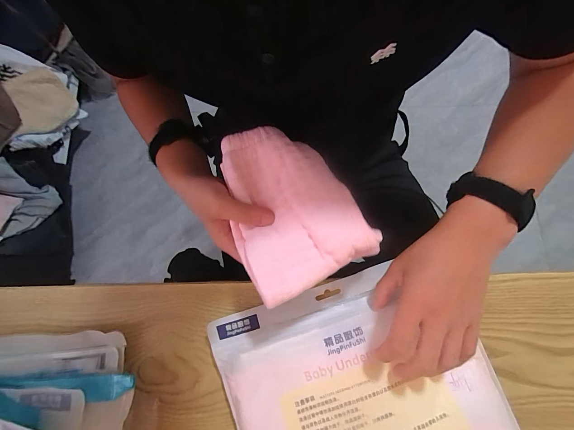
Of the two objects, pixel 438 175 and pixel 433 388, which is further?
pixel 438 175

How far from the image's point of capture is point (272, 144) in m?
0.295

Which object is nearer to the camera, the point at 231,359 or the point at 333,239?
the point at 333,239

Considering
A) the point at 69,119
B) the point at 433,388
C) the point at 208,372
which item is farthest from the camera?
the point at 69,119

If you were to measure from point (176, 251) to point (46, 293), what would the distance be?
72.8 centimetres

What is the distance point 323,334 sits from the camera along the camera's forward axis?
0.310 m

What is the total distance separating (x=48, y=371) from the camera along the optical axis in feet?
0.978

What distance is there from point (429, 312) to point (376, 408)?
0.120m

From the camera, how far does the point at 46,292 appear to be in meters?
0.353

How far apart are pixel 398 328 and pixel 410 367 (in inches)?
1.48

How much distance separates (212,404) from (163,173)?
0.277m

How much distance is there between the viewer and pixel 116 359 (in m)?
0.314

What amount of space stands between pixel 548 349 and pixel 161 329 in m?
0.459

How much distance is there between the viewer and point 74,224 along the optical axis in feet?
3.634

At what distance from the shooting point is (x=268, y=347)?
311mm

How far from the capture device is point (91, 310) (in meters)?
0.343

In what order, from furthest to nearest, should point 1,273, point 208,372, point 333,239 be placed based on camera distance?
point 1,273
point 208,372
point 333,239

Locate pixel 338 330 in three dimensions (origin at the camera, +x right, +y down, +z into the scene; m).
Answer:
(0.058, 0.130, 0.310)

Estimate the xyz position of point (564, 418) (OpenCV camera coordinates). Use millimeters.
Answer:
(311, 228, 310)

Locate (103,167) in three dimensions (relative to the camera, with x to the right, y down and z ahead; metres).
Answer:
(-0.769, -0.201, 1.168)

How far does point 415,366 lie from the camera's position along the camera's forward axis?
0.824 feet

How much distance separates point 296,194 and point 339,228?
55 mm

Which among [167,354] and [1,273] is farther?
[1,273]
